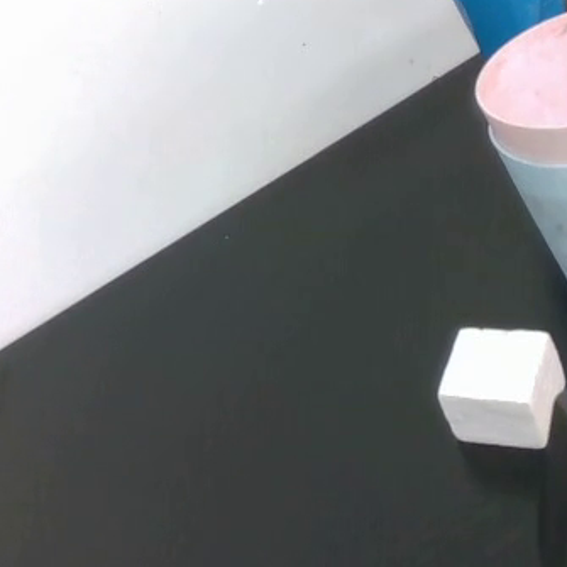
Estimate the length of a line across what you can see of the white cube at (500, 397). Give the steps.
Actual span ~ 4.3 cm
Edge pixels: (496, 445), (507, 330)
Span in the image = sqrt((507 - 496)**2 + (445 - 330)**2) = 116 px
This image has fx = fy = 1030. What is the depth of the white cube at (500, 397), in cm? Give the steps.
Distance from the camera = focal length * actual span / span in the image = 1030 * 4.3 / 116 = 38.2 cm
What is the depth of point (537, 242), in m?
0.47
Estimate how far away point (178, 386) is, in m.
0.50
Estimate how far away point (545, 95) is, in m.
0.40
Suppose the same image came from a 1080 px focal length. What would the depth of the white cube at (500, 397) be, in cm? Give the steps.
Distance from the camera = focal length * actual span / span in the image = 1080 * 4.3 / 116 = 40.0 cm
